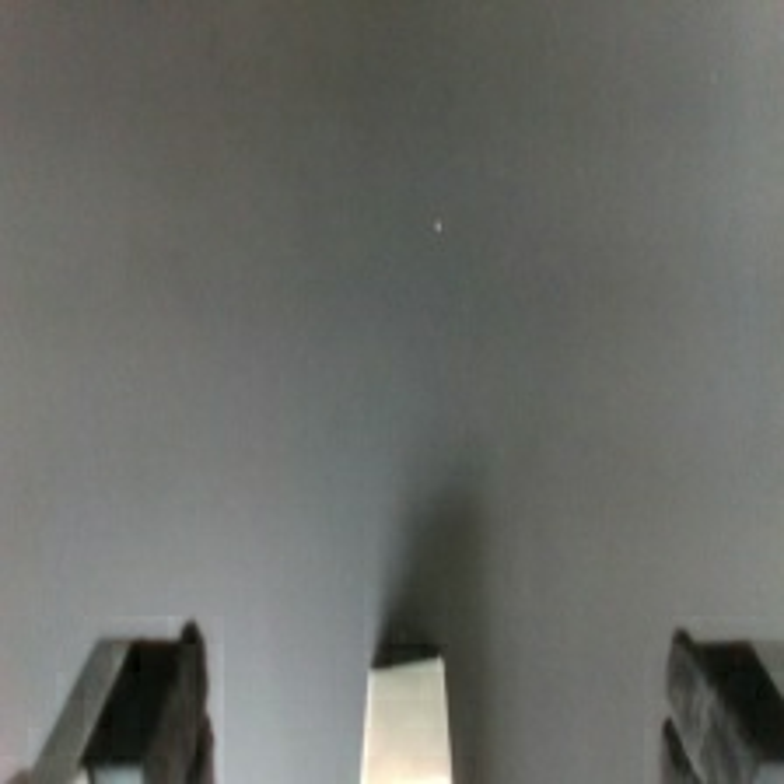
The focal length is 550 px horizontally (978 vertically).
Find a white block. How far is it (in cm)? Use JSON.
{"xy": [414, 719], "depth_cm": 14.3}
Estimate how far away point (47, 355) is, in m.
0.147
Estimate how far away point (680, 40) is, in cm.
13.3
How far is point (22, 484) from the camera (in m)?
0.152
